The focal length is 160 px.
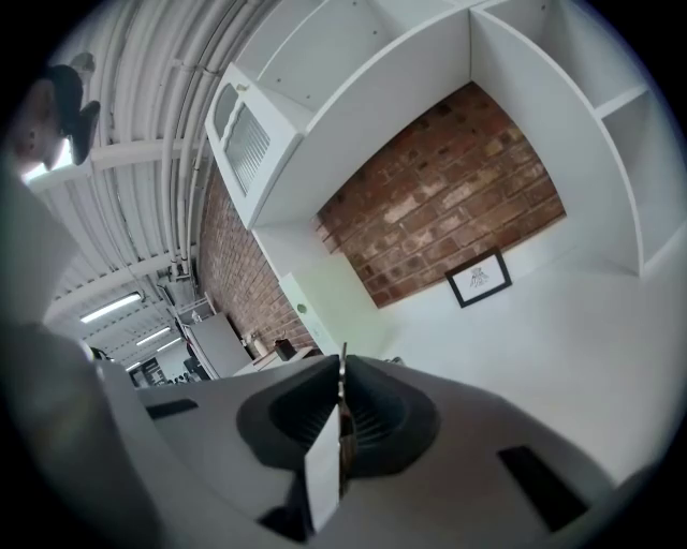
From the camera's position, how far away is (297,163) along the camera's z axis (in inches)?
11.86

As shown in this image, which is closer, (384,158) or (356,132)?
(356,132)

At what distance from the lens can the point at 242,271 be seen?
1.245 metres

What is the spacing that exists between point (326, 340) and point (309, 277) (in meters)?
0.160

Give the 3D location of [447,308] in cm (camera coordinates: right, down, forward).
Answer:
(30.0, 9.8, 43.0)

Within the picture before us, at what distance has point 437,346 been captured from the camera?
12.77 inches

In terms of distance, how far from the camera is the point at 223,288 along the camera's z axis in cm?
171.5

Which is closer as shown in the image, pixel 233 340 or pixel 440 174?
pixel 440 174

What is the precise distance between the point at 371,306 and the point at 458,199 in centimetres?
43.1

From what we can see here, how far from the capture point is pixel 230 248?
1252mm

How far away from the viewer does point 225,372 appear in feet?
5.072

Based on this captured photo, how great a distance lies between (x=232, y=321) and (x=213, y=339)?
38.0 centimetres

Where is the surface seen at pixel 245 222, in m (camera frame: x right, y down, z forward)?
(-0.287, -0.150, 0.406)

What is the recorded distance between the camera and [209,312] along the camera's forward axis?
224.2 cm

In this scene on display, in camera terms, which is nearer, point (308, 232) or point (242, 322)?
point (308, 232)

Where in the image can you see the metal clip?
(345,429)

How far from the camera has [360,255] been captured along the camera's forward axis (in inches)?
24.68

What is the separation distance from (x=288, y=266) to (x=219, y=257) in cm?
159.6
